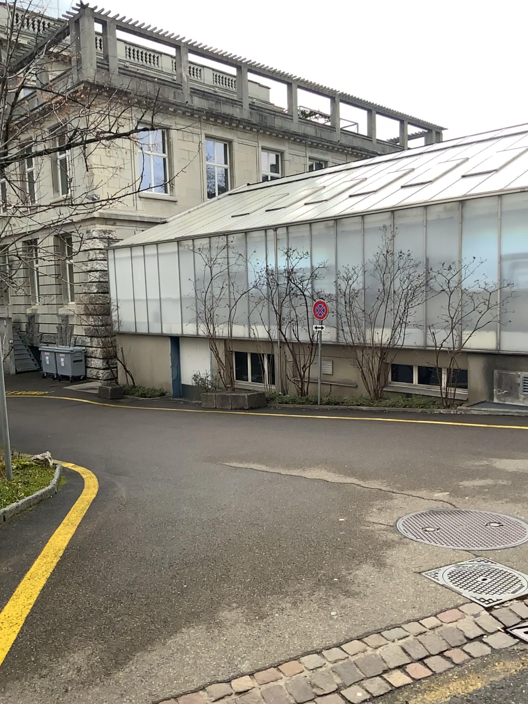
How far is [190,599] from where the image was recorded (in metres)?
3.20

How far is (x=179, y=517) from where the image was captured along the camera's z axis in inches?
185

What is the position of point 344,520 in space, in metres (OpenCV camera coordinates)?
(0.62, 1.34, 4.48)

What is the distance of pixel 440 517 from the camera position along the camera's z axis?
446 centimetres

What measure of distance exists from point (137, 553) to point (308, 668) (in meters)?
1.72

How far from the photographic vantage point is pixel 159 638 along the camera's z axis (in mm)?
2811

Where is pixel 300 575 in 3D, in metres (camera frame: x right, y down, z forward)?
(0.22, 1.38, 3.50)

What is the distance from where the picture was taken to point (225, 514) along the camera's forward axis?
4746 millimetres

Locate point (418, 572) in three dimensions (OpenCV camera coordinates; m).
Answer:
(0.92, 1.35, 3.48)

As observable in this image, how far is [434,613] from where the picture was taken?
3000mm

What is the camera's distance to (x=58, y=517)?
187 inches

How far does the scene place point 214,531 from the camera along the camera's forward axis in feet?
14.3

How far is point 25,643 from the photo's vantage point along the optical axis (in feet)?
9.23

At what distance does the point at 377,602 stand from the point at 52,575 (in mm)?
1969
